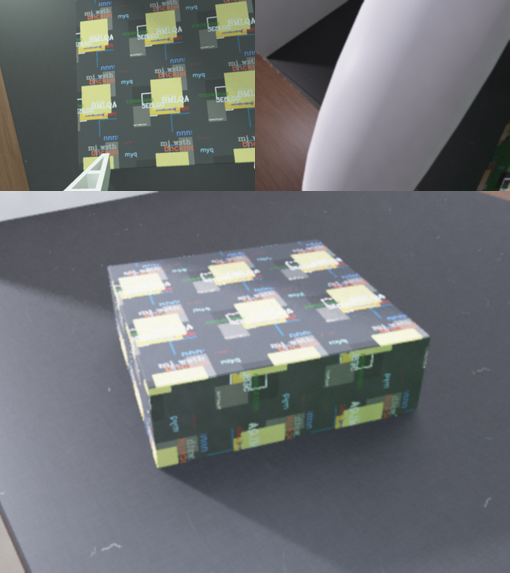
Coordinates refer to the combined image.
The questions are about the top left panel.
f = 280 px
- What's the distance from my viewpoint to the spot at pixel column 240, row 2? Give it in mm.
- about 295mm
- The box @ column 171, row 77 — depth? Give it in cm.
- about 29.7cm
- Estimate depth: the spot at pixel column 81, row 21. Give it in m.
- about 0.328m
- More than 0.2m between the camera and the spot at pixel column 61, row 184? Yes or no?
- yes
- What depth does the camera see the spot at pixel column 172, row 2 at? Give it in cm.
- about 31.0cm
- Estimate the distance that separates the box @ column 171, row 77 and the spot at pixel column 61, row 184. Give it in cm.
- about 20.5cm
